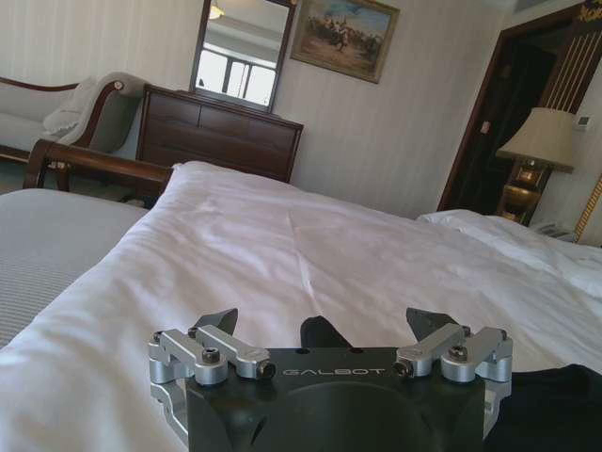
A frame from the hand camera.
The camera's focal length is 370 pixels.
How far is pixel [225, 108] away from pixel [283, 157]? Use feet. About 1.8ft.
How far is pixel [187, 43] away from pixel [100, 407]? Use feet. About 10.6ft.
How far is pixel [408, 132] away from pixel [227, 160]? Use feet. About 5.6ft.
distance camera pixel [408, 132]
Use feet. About 11.2ft.
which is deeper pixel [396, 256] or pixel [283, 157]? Pixel [283, 157].
